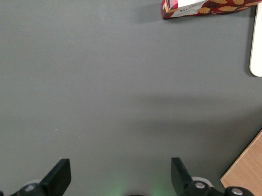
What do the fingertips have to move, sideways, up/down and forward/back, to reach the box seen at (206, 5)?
0.194 meters right, 0.247 meters up and 0.298 meters forward, relative to the hand.
